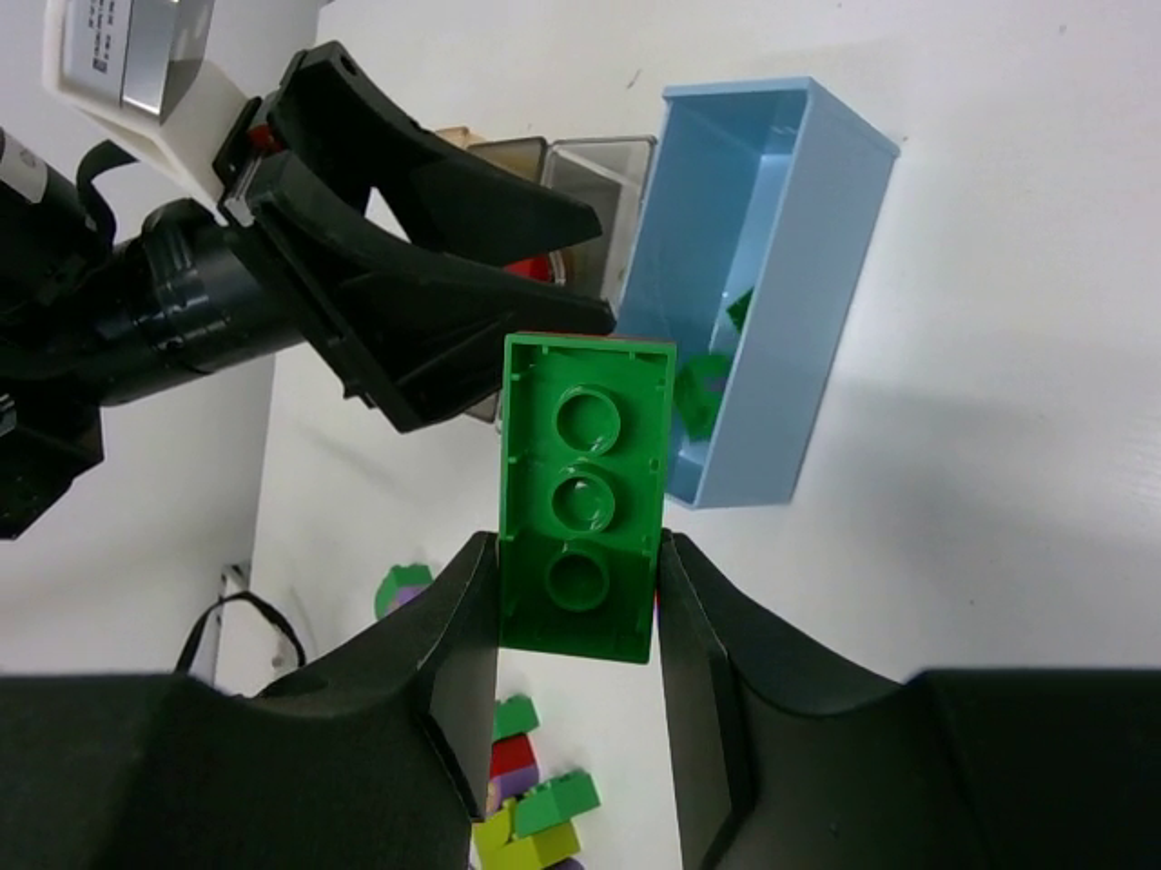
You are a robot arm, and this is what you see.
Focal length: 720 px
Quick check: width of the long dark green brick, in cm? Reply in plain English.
The long dark green brick is roughly 3.0 centimetres across.

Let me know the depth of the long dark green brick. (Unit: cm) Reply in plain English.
In this image, the depth of the long dark green brick is roughly 13.5 centimetres.

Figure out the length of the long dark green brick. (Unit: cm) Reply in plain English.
The length of the long dark green brick is about 6.2 centimetres.

